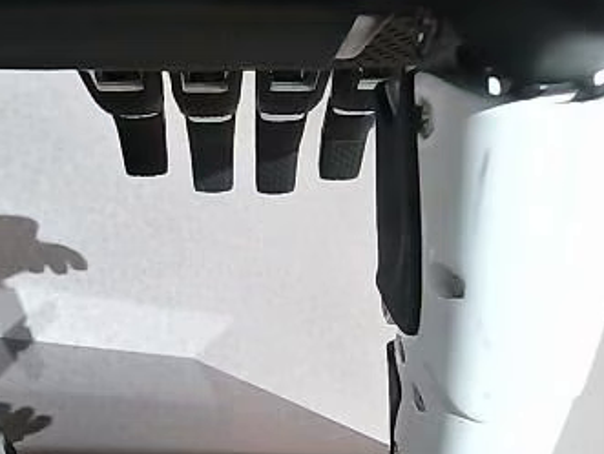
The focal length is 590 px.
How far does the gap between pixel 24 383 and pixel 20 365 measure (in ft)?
0.213

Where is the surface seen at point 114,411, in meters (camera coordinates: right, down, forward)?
(-0.115, 0.112, 0.348)

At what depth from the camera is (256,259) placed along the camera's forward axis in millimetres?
769

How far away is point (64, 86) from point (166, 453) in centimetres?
49.7

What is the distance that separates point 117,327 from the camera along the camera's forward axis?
637 millimetres

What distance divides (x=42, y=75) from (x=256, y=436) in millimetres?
482

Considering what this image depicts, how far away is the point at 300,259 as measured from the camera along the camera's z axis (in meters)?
0.814

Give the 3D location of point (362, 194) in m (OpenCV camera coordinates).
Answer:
(0.089, -0.050, 0.912)

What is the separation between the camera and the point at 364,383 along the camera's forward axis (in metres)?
0.845

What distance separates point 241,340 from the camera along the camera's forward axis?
0.734 m

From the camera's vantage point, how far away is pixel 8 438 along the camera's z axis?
260mm

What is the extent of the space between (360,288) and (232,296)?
21.9 centimetres

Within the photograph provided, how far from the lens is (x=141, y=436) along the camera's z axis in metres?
0.302

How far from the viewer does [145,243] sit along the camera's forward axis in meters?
0.675

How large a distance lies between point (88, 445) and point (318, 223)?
59.9 centimetres

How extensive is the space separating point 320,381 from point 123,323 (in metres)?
0.291

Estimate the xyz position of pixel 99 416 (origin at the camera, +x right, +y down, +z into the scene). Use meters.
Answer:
(-0.116, 0.108, 0.326)

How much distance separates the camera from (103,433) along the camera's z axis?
29.8 centimetres
